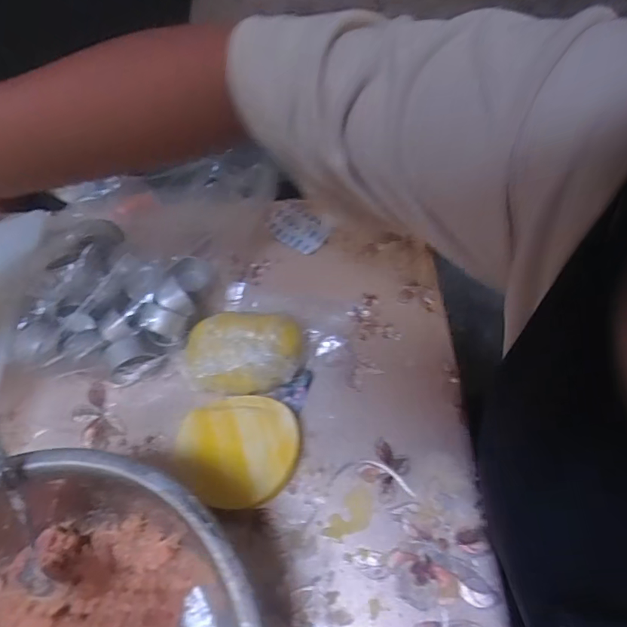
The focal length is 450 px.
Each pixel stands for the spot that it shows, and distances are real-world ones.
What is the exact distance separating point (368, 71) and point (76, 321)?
32.3 cm

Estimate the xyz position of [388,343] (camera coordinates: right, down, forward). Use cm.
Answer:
(7.1, 2.8, 43.1)

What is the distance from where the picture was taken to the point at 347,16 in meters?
0.26

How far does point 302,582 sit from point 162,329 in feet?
0.74

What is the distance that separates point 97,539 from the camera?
0.34 metres

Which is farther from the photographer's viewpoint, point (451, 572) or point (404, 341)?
point (404, 341)

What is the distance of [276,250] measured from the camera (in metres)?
0.49

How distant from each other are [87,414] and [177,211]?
0.727ft

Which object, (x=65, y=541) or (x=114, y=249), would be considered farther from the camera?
(x=114, y=249)

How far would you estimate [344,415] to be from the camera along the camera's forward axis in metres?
0.40

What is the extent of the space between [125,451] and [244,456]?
109 mm

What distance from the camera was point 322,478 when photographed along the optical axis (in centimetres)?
36.9

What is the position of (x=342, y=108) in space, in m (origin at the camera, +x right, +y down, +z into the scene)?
(0.016, -0.116, 0.257)

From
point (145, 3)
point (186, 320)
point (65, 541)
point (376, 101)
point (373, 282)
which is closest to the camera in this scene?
point (376, 101)

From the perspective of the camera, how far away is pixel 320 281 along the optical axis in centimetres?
47.1

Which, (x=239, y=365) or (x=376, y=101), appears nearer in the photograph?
(x=376, y=101)

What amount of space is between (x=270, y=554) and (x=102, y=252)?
11.76 inches

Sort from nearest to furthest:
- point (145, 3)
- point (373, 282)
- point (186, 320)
point (186, 320), point (373, 282), point (145, 3)

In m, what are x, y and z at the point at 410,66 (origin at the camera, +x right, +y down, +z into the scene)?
(0.048, -0.121, 0.223)

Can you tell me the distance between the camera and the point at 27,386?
16.32 inches

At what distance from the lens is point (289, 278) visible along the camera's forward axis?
0.47 m

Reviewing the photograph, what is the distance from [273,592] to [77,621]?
0.13m

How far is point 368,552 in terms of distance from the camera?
0.34m
